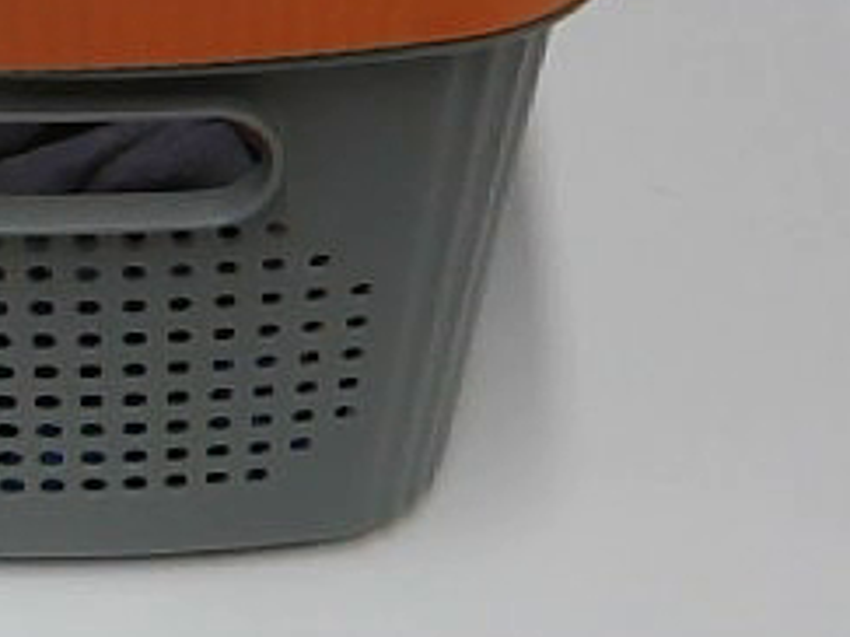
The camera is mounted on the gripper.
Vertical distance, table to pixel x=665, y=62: 0.0 in.
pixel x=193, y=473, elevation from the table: 1.7 in.
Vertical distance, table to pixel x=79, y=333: 3.7 in.
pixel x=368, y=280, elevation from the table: 4.1 in.
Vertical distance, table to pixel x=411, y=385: 2.5 in.
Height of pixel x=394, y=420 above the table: 2.1 in.
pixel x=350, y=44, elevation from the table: 6.9 in.
